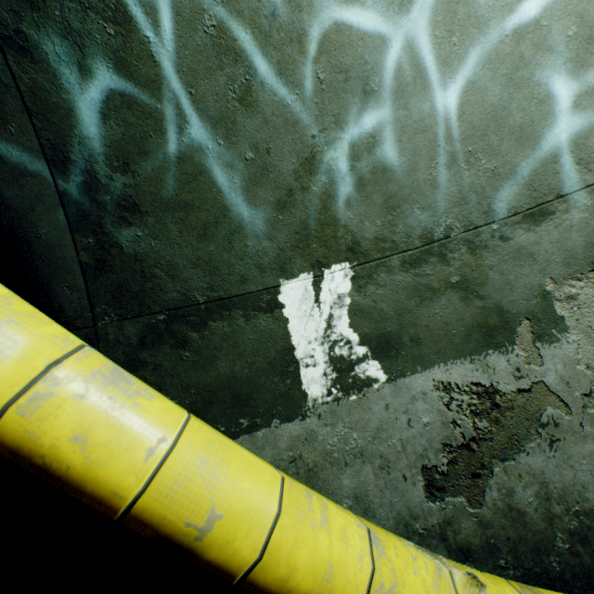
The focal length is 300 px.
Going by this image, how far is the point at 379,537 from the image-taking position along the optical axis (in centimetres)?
133

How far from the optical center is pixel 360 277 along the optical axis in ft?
7.64

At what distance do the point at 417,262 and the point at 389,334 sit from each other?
610mm

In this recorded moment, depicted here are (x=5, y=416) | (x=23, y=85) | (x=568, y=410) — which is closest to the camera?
(x=5, y=416)

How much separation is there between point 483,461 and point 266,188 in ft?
8.07

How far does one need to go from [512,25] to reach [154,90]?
87.7 inches

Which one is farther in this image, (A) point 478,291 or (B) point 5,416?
(A) point 478,291

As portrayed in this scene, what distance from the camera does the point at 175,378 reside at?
2068 millimetres

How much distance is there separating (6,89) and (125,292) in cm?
123

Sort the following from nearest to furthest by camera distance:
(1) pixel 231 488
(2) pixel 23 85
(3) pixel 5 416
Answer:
(3) pixel 5 416 → (1) pixel 231 488 → (2) pixel 23 85

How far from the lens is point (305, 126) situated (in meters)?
2.06

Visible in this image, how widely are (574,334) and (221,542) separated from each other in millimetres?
2502

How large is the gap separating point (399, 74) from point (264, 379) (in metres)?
2.28

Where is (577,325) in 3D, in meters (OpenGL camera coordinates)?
(1.95, -0.20, -2.06)

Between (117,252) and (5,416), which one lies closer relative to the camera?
(5,416)

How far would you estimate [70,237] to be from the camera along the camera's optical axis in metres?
1.92

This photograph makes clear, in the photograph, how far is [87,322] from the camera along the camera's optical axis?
6.55 ft

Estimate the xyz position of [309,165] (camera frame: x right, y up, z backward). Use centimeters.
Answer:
(9, 96, -217)

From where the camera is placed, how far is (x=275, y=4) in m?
1.69

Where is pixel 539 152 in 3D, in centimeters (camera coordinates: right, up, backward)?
(170, 101, -209)

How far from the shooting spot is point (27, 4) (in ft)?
4.72

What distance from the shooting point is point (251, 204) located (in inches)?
85.7

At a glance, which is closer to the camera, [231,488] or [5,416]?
[5,416]
